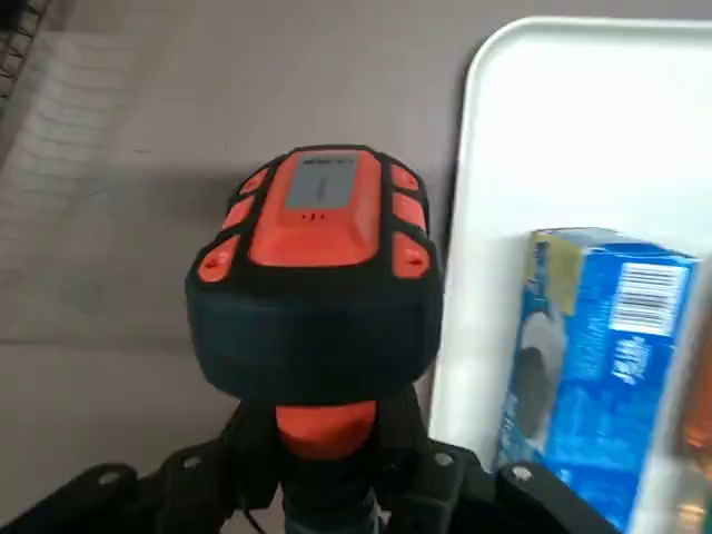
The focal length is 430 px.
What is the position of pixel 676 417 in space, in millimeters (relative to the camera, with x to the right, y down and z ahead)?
(202, 93, 272)

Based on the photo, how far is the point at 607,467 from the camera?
22.2cm

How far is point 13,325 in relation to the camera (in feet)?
0.992

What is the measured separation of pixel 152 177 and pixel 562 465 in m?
0.289

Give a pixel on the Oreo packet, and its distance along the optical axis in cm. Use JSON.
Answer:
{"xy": [607, 366], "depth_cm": 20.9}

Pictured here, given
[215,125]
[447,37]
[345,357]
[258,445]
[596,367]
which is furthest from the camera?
[215,125]

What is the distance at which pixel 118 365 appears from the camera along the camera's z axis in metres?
0.302

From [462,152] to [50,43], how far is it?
0.252 m

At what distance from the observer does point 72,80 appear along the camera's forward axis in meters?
0.259

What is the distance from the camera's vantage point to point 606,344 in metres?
0.207

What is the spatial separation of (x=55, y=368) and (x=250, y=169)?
8.17 inches

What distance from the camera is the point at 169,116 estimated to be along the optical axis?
0.848ft

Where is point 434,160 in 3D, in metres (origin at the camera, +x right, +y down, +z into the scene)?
(0.044, -0.065, 0.250)

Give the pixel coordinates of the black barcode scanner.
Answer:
[317, 289]

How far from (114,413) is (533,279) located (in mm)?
303

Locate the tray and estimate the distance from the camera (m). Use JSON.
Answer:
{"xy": [556, 144], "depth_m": 0.240}

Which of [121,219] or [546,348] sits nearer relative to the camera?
[546,348]

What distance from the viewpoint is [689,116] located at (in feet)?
0.758

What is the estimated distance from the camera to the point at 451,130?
245 millimetres

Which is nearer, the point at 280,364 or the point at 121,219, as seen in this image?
the point at 280,364
